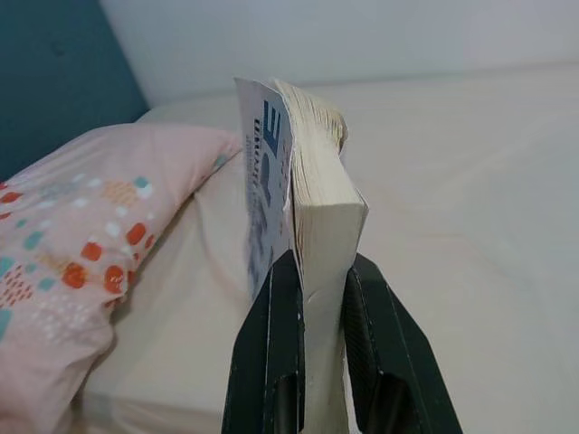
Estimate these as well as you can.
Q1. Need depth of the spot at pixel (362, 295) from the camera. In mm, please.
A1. Maybe 78mm.

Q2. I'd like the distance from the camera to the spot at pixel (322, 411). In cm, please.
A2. 9.8cm or so.

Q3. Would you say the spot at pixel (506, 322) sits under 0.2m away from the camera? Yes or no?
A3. No.

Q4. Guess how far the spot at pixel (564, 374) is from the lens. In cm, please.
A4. Its depth is about 36.9cm.

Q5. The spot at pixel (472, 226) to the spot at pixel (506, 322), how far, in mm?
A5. About 160mm apart.

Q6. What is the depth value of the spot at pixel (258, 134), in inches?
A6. 7.2in or so.

